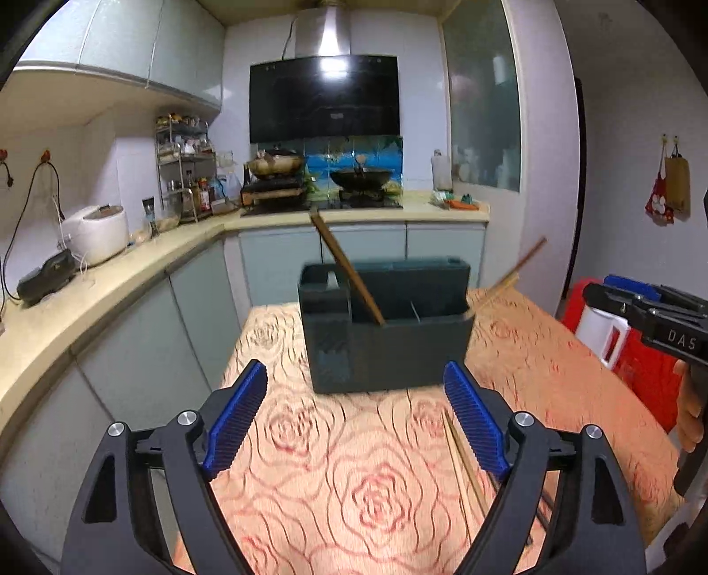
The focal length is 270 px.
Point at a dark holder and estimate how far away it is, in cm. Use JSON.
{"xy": [421, 296], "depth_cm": 34.2}
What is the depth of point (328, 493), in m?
0.222
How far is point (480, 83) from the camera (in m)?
0.922
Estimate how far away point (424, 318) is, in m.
0.356
